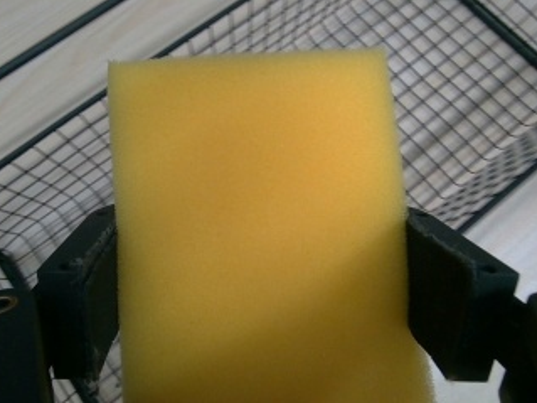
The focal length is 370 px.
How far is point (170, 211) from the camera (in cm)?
8.1
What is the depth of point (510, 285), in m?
0.064
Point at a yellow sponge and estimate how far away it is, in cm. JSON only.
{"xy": [260, 194], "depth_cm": 8.1}
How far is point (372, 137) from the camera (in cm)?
8.3
